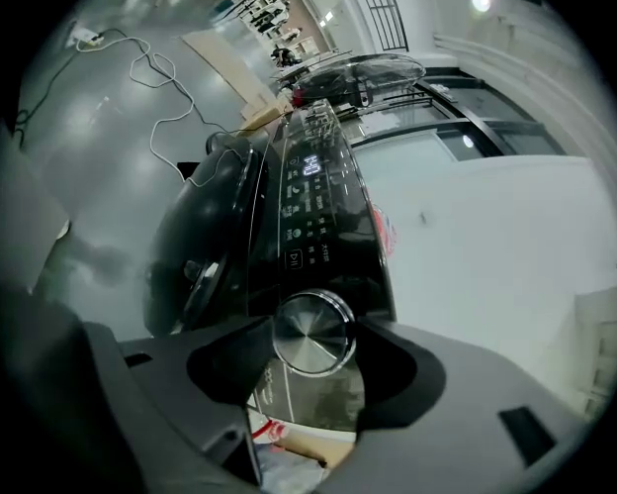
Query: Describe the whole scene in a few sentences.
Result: A gripper with dark pads is positioned around a silver knob on a glossy black appliance, seen through a fisheye lens. The appliance has a panel with glowing digits and printed symbols. Around it are a shiny grey floor with a loose white cable, a large white surface, and some clutter in the background.
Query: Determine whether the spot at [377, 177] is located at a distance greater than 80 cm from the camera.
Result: Yes.
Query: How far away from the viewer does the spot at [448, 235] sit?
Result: 65.6 cm.
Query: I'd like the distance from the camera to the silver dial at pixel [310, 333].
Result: 8.9 cm.
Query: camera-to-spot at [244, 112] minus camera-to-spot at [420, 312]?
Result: 52.2 cm.
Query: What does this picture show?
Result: It shows a wide, curved view of a grey gripper at the metallic knob of a black appliance in a bright indoor space.
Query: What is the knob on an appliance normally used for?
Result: It is turned to choose or adjust the appliance's settings.
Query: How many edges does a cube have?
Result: A cube has twelve edges.
